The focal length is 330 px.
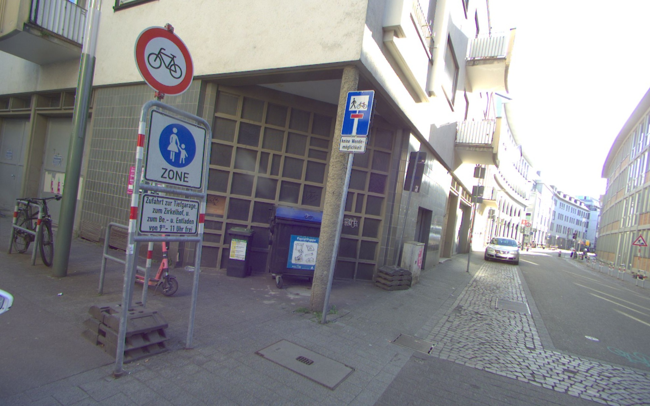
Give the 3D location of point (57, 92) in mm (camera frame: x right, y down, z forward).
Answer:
(-7567, -3237, 9410)

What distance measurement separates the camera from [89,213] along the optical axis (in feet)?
26.9

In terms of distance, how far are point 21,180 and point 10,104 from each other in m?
2.41

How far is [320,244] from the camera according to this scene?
6203mm

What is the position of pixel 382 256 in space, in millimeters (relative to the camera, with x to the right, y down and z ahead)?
(1303, 986, 7759)

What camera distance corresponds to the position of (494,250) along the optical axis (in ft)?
62.7

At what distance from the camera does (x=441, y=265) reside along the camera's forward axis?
1304 cm

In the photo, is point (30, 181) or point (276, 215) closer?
point (276, 215)

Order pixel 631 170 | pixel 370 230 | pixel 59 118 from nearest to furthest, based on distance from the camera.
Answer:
1. pixel 370 230
2. pixel 59 118
3. pixel 631 170

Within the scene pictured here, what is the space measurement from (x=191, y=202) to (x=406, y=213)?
5.33 metres

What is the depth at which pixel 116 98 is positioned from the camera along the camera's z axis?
26.0 ft

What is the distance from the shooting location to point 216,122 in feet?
22.0

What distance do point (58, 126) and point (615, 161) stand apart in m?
56.3

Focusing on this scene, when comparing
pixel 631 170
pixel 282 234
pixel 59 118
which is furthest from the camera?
pixel 631 170

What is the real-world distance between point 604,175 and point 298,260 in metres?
67.9

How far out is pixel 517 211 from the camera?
60.3m

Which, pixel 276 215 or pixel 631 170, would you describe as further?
pixel 631 170

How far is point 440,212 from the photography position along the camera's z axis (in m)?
12.2

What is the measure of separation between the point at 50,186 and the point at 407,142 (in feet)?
34.7

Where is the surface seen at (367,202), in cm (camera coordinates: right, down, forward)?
(93, -21, 765)

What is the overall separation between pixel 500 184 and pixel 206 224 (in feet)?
150

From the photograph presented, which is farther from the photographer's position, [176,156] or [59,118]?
[59,118]

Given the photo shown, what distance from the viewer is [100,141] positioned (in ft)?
26.7
